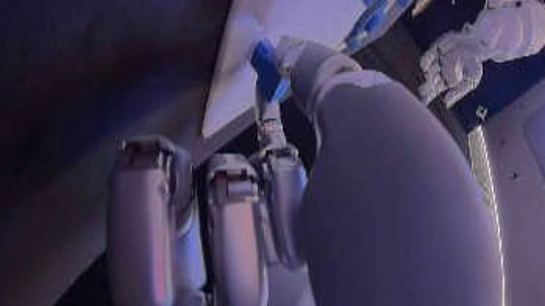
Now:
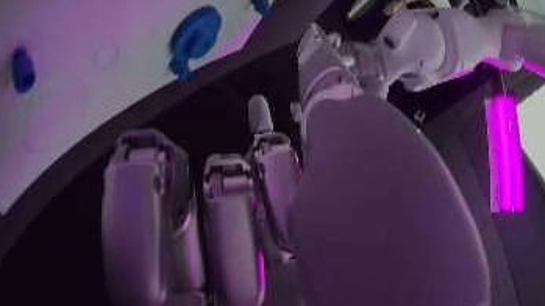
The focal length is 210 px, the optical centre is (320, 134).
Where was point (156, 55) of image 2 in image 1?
[346, 28]
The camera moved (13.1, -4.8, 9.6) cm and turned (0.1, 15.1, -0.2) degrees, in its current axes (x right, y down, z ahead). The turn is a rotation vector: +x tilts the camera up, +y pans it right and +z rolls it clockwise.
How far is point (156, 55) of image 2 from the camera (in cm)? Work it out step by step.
Same point in image 1: (346, 28)
Lens distortion: too large to triangulate
Depth by eye: about 17.0 cm
